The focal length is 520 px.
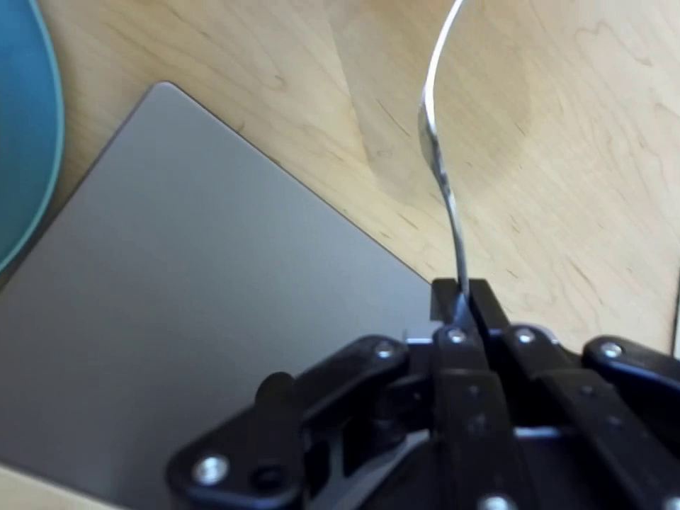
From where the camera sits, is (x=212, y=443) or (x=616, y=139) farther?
(x=616, y=139)

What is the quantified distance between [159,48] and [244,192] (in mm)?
89

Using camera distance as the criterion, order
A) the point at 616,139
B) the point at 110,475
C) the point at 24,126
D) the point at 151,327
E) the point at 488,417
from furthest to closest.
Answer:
the point at 616,139, the point at 110,475, the point at 151,327, the point at 24,126, the point at 488,417

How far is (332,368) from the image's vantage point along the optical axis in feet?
0.372

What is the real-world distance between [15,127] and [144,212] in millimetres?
73

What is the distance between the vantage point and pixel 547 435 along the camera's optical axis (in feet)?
0.306

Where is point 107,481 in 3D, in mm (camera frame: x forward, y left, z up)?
(352, 154, -150)

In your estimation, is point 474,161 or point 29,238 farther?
point 474,161

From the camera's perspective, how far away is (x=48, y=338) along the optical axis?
1.025 ft

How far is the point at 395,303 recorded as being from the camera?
14.40 inches

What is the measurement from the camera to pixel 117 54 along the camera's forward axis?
287mm

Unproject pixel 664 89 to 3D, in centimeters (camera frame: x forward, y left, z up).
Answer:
(37.7, -24.2, 12.3)

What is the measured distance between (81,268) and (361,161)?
0.588ft

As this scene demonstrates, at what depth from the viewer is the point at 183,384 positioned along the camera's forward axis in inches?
13.49

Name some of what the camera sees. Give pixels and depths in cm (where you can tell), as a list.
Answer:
- fork [433, 134]
- dark slab [203, 297]: 32.8 cm

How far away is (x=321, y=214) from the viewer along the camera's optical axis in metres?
0.329

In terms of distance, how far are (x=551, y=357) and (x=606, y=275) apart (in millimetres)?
351

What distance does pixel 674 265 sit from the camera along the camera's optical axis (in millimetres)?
437
